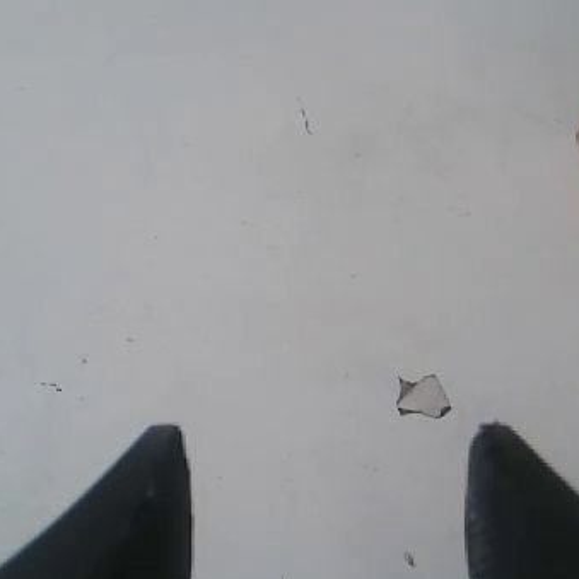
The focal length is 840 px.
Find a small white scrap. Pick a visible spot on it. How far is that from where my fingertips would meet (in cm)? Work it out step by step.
Where the fingertips would meet: pixel (329, 485), depth ≈ 12.0 cm
Small white scrap: pixel (422, 395), depth ≈ 34.2 cm
Forward = object depth − fingertip depth = 34.2 − 12.0 = 22.2 cm
Right of the fingertips ≈ 4.1 cm
Down from the fingertips ≈ 2.3 cm
Total distance = √(forward² + right² + down²) = √(22.2² + 4.1² + 2.3²) = 22.7 cm
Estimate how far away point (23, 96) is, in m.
0.521
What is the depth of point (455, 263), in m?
0.412
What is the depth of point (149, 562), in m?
0.099
